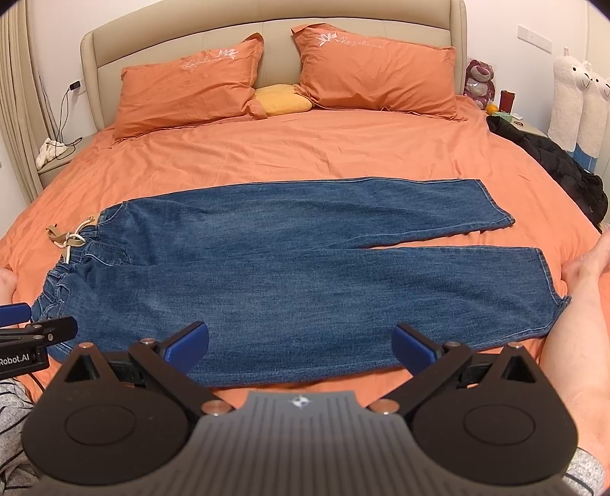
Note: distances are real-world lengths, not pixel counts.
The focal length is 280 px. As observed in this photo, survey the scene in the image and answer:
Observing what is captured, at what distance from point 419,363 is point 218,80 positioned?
1.104 metres

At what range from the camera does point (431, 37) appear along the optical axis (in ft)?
3.150

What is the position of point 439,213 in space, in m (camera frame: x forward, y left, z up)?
(0.514, -0.280, 0.086)

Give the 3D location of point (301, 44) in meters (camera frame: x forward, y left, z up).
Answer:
(0.921, -0.002, 0.877)

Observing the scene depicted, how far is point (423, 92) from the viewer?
2.955ft

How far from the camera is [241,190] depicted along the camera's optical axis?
1.900 ft

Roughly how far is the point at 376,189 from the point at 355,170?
0.097 metres

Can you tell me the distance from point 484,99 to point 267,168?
144.9 cm

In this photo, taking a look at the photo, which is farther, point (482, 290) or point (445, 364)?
point (482, 290)

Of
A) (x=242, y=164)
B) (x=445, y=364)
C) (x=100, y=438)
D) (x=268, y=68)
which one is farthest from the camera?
(x=268, y=68)

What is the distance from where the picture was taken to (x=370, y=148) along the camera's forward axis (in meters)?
0.724

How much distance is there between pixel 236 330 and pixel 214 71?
97.4cm

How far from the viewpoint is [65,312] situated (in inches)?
13.82

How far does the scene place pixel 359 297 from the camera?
389mm

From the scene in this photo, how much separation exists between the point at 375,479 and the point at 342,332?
0.323 metres

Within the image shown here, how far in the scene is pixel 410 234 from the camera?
46.8 centimetres

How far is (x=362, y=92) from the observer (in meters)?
0.905

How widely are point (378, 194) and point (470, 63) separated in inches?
52.35

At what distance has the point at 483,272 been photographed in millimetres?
385

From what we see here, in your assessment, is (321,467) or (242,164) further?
(242,164)

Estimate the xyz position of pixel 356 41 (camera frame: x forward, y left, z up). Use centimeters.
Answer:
(84.7, -21.8, 84.1)

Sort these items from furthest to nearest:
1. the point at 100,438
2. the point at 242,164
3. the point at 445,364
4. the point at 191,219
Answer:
the point at 242,164 → the point at 191,219 → the point at 445,364 → the point at 100,438

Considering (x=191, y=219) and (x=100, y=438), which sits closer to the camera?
(x=100, y=438)
